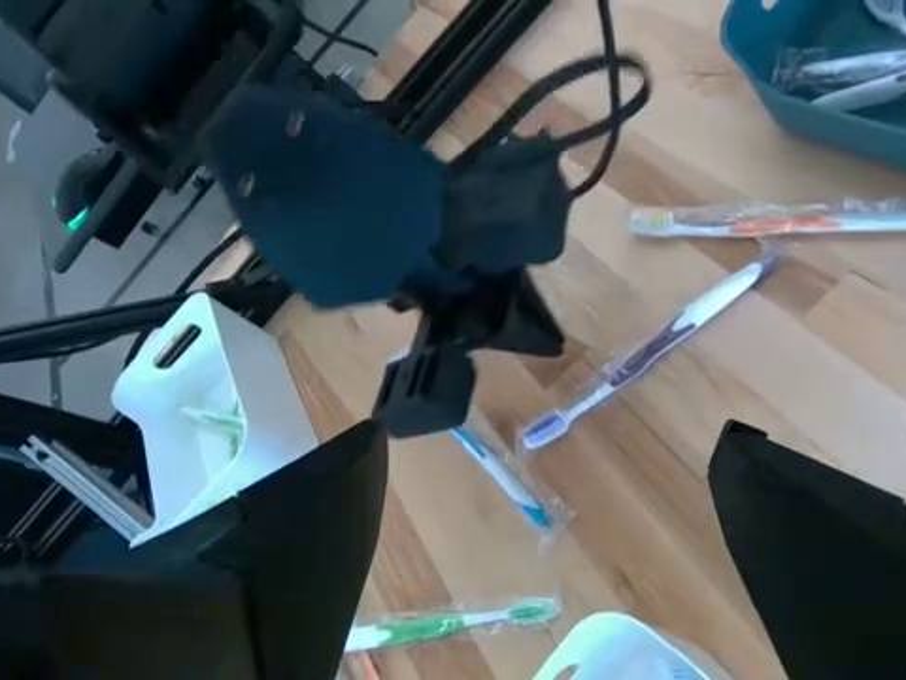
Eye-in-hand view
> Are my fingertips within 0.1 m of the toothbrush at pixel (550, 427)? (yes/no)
no
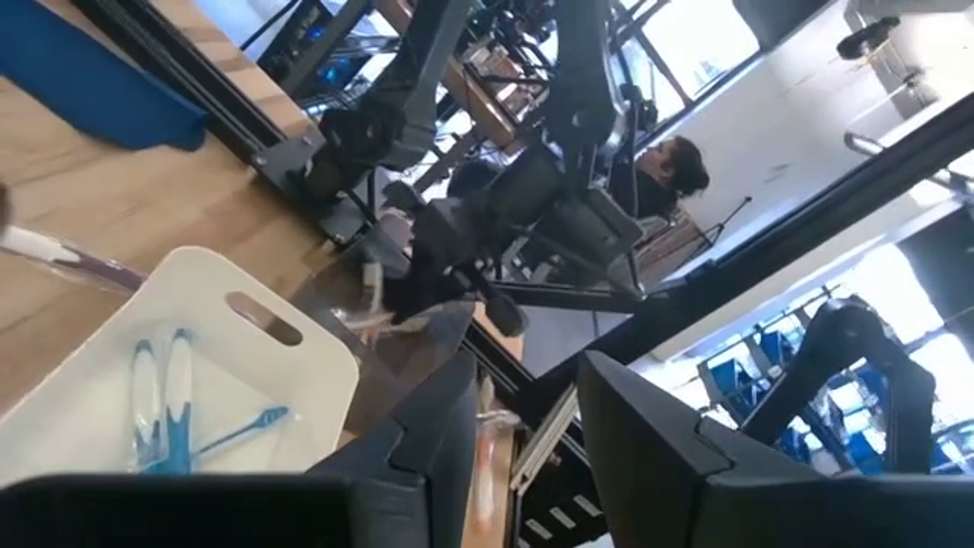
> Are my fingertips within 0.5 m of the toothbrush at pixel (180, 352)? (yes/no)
yes
